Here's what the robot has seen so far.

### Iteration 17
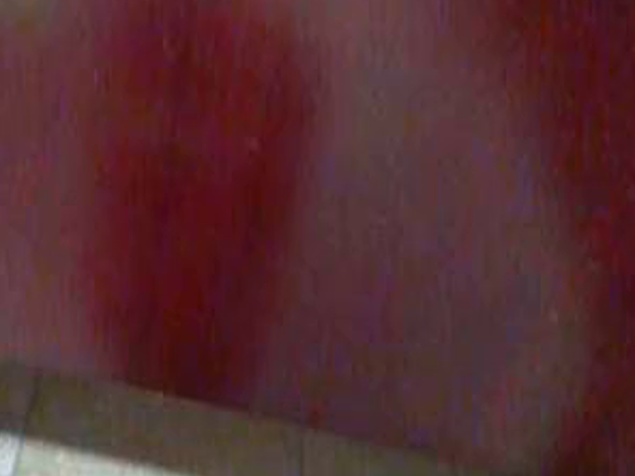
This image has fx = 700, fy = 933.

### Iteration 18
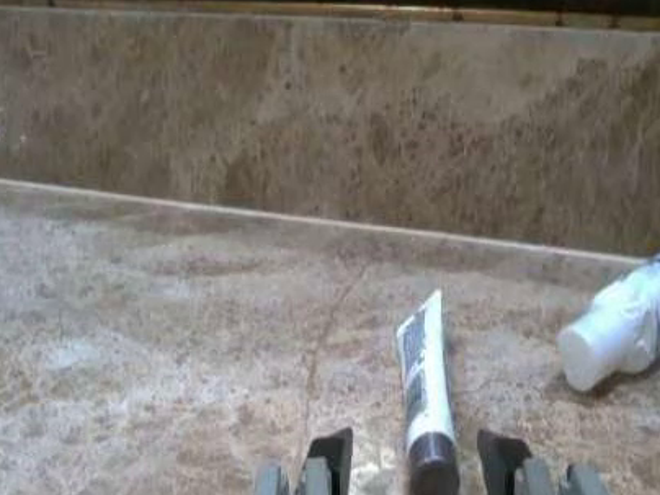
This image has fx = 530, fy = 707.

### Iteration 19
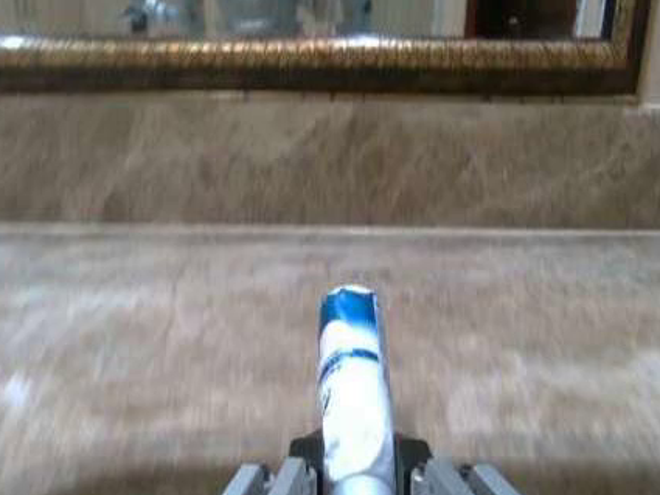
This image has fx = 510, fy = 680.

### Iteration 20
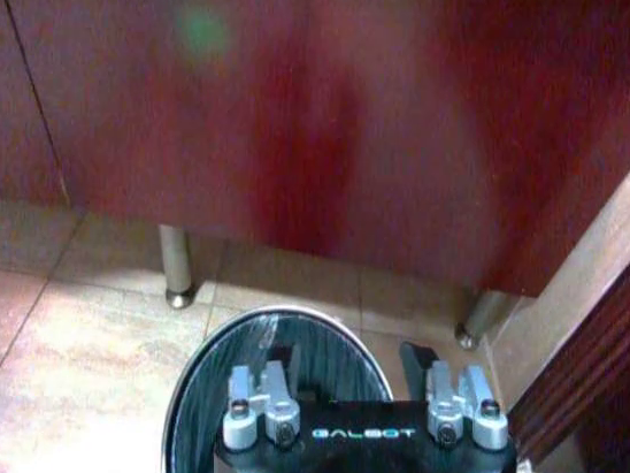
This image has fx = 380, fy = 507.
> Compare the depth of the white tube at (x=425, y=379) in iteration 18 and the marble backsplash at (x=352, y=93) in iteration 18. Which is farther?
The more distant is the marble backsplash.
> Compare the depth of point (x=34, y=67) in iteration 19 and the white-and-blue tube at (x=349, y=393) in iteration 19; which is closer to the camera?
the white-and-blue tube at (x=349, y=393) in iteration 19
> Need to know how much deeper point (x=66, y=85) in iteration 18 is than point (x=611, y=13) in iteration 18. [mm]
About 160 mm.
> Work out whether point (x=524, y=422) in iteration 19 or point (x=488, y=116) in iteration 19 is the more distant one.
Point (x=488, y=116) in iteration 19 sits farther back.
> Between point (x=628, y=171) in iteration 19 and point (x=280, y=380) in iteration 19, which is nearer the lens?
It looks like point (x=280, y=380) in iteration 19 is nearer.
